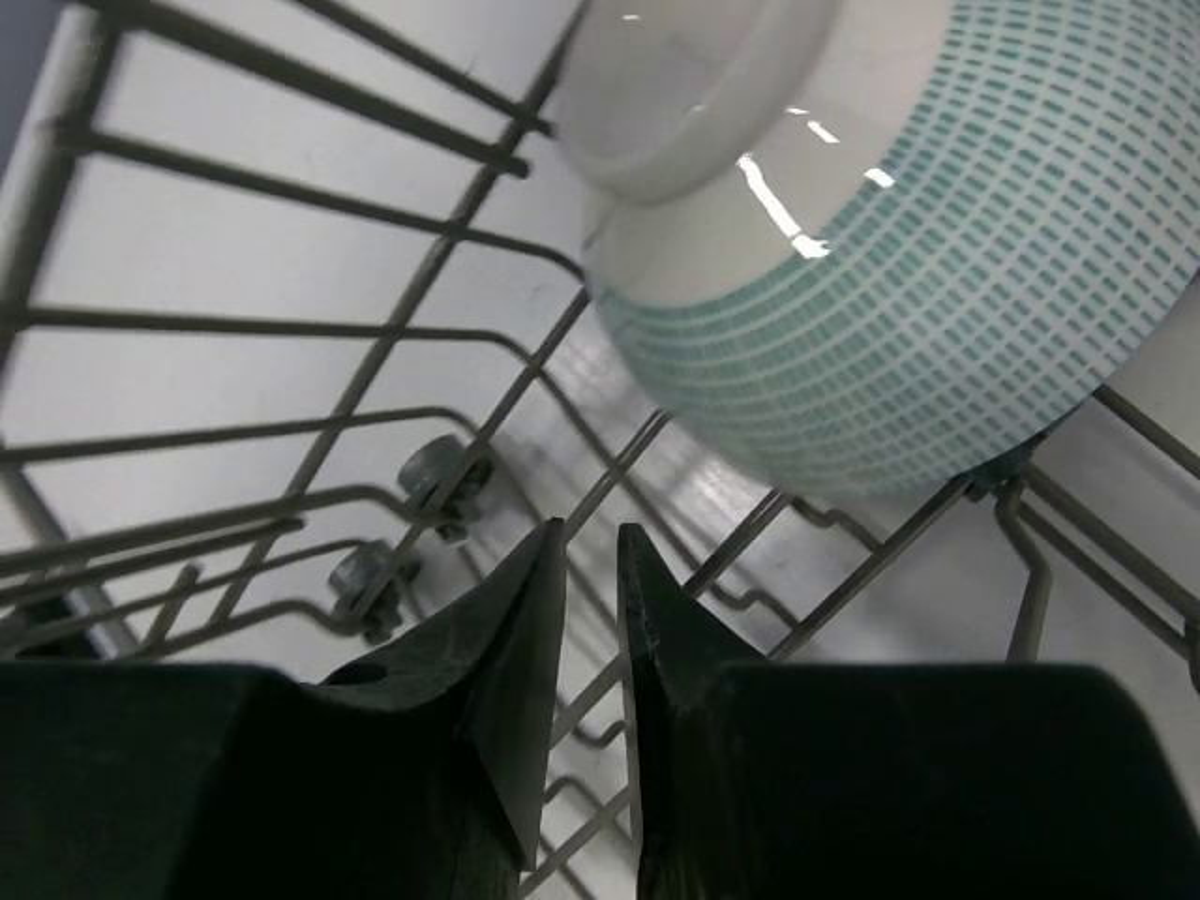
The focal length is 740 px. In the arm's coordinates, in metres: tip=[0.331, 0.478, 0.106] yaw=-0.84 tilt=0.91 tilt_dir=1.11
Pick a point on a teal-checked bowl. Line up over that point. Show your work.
Teal-checked bowl: pixel (900, 284)
Spot straight below the gripper: (714, 494)
Gap right in the picture ≈ 0.061 m
Gap up in the picture ≈ 0.042 m
Picture right, in the arm's axes = (cos(yaw), sin(yaw)) = (cos(-0.84), sin(-0.84)) = (0.667, -0.745)
Picture up, in the arm's axes = (-sin(yaw), cos(yaw)) = (0.745, 0.667)
Move = gap right × picture right + gap up × picture up = 0.061 × (0.667, -0.745) + 0.042 × (0.745, 0.667) = (0.072, -0.017) m
Target = tip + move = (0.331, 0.478) + (0.072, -0.017) = (0.403, 0.461) m
Distance to move = √(0.072² + (-0.017)²) = 0.074 m
Lined up to begin with (within 0.02 m)? 0.074 ≥ 0.02, so no
